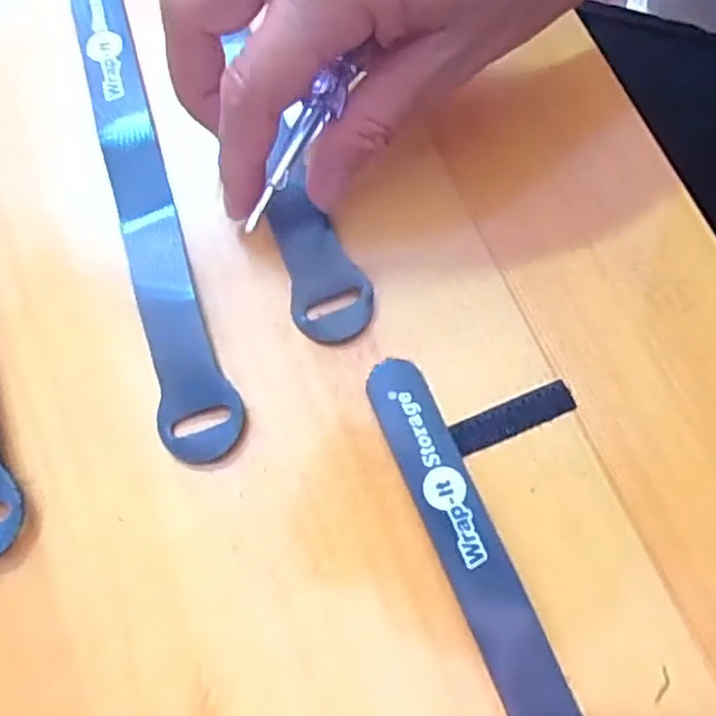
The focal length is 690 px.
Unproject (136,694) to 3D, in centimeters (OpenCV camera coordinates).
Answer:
(-6.3, 9.6, 20.0)

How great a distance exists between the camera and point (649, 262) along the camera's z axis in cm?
23.5

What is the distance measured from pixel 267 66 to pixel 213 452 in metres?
0.115

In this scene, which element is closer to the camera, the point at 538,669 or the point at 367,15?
the point at 367,15

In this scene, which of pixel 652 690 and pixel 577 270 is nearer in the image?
pixel 652 690

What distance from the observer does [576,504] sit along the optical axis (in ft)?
0.704

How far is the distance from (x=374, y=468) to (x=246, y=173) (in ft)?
0.325

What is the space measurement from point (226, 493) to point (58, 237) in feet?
0.352

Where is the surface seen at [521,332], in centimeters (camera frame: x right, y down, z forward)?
(5.4, -0.8, 22.8)

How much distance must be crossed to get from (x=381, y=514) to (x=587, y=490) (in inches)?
2.55

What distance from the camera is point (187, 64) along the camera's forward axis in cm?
20.1

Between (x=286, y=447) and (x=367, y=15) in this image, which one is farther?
(x=286, y=447)

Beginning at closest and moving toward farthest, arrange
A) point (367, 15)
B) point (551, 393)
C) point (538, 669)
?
point (367, 15), point (538, 669), point (551, 393)

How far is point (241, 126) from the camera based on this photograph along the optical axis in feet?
0.645

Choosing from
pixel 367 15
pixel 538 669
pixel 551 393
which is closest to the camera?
pixel 367 15

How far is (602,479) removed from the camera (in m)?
0.217

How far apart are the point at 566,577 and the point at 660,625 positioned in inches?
1.20

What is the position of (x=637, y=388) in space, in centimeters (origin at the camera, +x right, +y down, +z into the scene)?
(9.1, 1.0, 22.4)

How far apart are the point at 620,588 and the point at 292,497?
0.102 metres

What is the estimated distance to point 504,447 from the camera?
8.61 inches

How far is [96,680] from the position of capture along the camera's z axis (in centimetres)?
20.2

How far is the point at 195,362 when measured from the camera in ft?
0.728

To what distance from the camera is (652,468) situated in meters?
0.218
